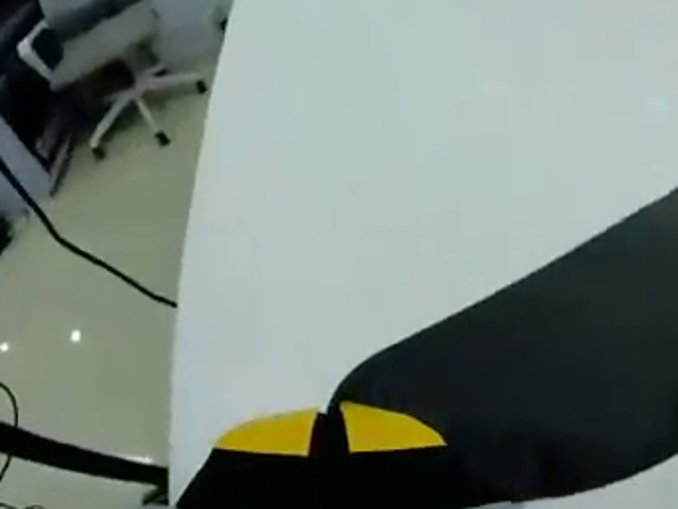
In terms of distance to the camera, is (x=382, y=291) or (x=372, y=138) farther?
(x=372, y=138)

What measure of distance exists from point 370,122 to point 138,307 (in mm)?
1097

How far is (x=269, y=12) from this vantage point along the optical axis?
424 millimetres

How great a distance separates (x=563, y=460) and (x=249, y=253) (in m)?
0.198

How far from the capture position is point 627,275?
0.182m

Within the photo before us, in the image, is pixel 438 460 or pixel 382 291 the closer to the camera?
pixel 438 460

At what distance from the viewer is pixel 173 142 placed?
151.8cm

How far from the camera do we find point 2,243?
141.7 cm

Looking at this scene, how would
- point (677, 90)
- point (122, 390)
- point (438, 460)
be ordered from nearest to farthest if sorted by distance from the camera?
point (438, 460), point (677, 90), point (122, 390)

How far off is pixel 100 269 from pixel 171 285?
1.062ft

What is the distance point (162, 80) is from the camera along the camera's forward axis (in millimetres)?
1601

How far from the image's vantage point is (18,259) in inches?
54.07

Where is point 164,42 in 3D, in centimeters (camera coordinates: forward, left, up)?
(188.3, 92.3, 109.9)

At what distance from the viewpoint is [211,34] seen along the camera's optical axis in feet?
6.275

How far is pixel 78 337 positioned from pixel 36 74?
3.520 ft

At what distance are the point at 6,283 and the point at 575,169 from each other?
1847 millimetres

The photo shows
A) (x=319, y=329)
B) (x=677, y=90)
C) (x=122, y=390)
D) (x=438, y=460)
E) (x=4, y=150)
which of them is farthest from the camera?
(x=4, y=150)

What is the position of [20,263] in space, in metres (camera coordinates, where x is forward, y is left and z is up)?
(1.357, 1.282, -0.064)

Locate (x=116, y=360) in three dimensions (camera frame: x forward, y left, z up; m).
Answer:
(1.068, 0.634, -0.316)

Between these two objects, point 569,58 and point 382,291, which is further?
point 569,58

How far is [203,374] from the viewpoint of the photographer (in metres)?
0.206

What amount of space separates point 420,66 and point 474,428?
0.890ft

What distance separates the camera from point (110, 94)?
165.5cm
